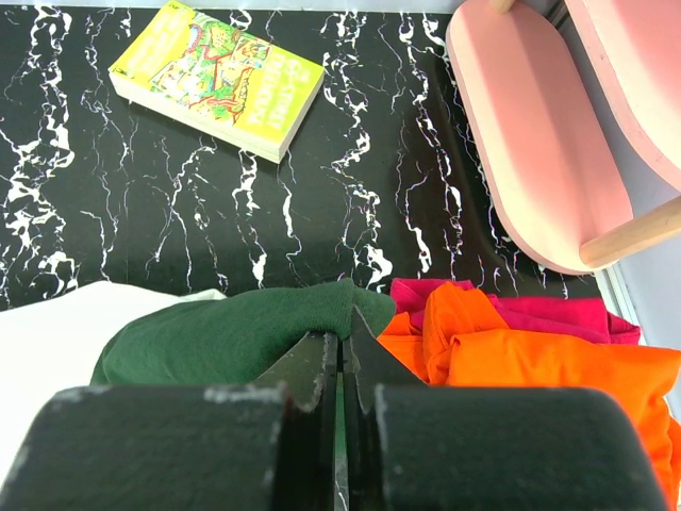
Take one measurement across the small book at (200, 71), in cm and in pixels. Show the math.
True size: about 20.1 cm
Edge pixels: (133, 42), (303, 116)
Size in pixels = sqrt((303 - 133)^2 + (116 - 42)^2) = 185 px
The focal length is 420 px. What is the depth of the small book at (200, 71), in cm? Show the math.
Depth = focal length * true size / size in pixels = 420 * 20.1 / 185 = 45.6 cm
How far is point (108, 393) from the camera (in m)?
0.034
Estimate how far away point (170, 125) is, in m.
0.460
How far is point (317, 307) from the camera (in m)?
0.120
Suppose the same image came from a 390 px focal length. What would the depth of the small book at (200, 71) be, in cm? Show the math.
Depth = focal length * true size / size in pixels = 390 * 20.1 / 185 = 42.4 cm
